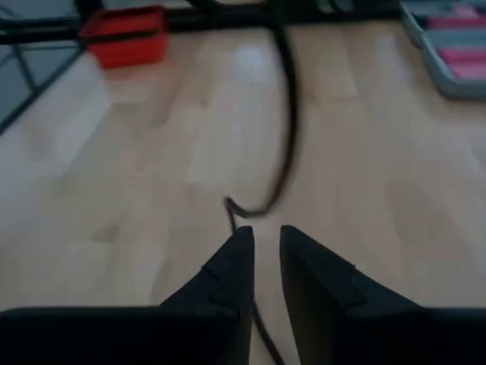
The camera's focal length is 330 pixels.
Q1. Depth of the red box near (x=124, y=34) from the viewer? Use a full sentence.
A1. Judging by eye, the red box near (x=124, y=34) is 456 millimeters from the camera.

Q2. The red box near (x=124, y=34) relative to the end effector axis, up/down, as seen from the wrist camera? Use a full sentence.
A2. Seen from the wrist camera, the red box near (x=124, y=34) sits off the gripper axis vertically, at 90 millimeters up.

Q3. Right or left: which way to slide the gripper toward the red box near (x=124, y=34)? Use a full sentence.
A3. Compared with the jaws, the red box near (x=124, y=34) is off to the left.

